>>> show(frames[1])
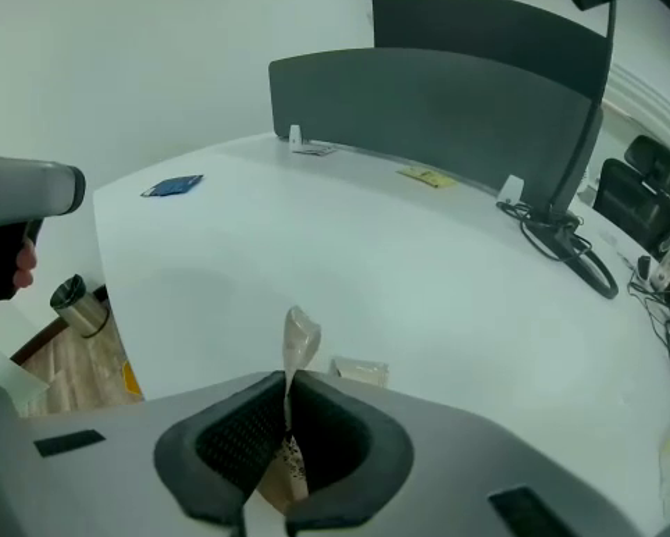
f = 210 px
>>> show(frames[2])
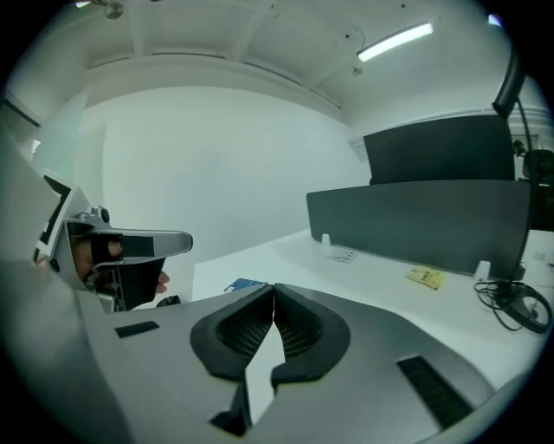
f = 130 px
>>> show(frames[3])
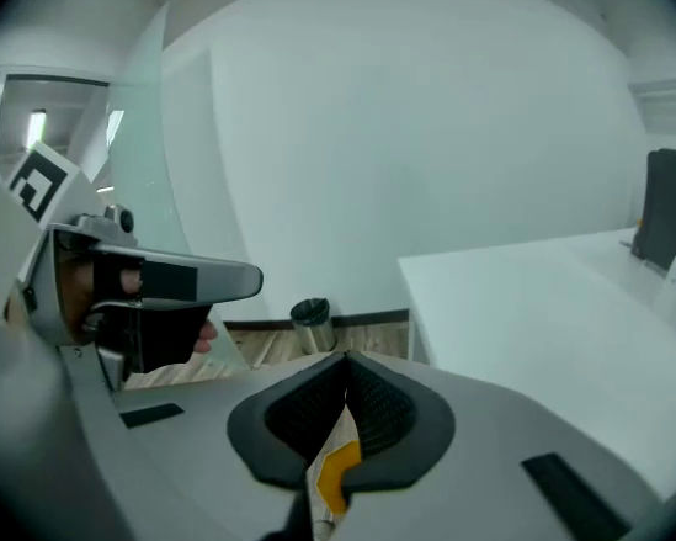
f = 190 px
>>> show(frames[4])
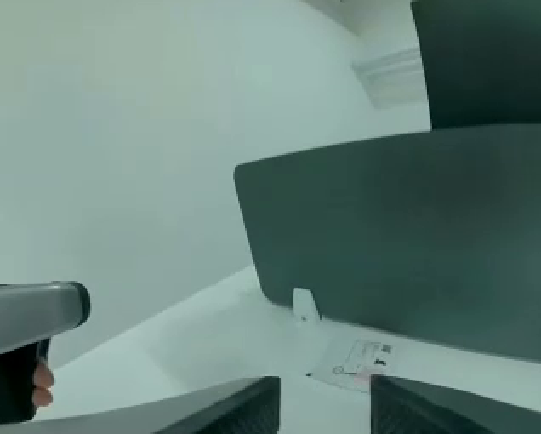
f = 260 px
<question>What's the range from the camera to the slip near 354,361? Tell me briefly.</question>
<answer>26.9 centimetres or so.</answer>
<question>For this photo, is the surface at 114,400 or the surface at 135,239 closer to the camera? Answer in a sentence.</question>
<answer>The surface at 114,400 is closer.</answer>
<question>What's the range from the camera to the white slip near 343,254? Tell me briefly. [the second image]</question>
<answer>Estimated at 46.4 centimetres.</answer>
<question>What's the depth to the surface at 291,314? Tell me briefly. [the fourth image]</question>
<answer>Close to 41.5 centimetres.</answer>
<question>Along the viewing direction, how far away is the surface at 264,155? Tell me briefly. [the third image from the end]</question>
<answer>147.8 centimetres, roughly.</answer>
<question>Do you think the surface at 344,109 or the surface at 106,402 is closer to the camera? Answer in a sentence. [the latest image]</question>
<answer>It's the surface at 106,402.</answer>
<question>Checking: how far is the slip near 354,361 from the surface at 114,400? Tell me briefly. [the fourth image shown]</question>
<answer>About 33.2 centimetres, straight-line.</answer>
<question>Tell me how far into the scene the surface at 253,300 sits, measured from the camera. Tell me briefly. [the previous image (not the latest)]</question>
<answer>Estimated at 133.2 centimetres.</answer>
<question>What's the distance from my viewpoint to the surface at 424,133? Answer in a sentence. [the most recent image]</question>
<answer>It's about 20.7 centimetres away.</answer>
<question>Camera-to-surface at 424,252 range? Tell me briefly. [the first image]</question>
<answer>Depth: 23.2 centimetres.</answer>
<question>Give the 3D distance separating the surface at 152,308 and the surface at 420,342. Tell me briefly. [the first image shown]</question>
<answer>Roughly 22.6 centimetres.</answer>
